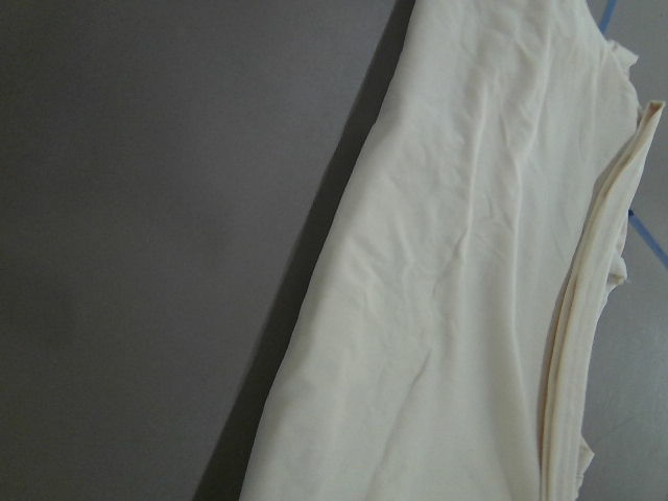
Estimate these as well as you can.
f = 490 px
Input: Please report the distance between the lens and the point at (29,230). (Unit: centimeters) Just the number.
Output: 19.2
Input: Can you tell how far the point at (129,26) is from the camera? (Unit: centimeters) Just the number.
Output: 20.6
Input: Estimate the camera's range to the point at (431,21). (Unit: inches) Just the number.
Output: 11.4
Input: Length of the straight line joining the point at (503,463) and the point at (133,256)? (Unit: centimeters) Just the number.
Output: 29.2
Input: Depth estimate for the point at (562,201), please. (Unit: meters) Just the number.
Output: 0.383
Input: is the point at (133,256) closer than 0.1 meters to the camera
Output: No.
